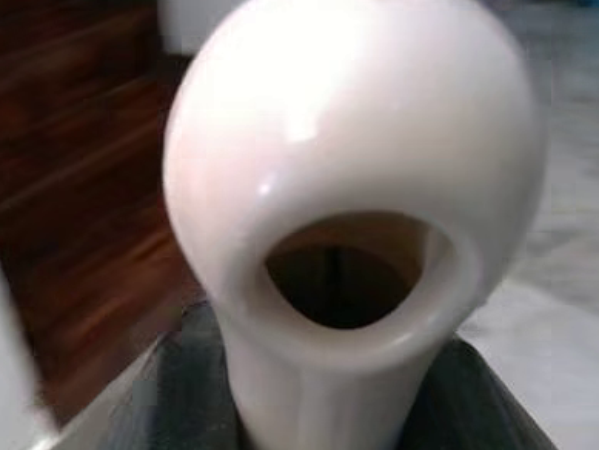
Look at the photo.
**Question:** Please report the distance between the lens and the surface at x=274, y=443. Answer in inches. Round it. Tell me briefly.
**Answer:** Roughly 3in.

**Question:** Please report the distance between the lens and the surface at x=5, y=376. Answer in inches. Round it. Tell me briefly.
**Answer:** Roughly 34in.

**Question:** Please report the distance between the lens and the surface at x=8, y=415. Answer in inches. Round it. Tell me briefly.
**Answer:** Roughly 35in.

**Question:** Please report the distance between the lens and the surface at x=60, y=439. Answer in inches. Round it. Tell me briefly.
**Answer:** Roughly 38in.

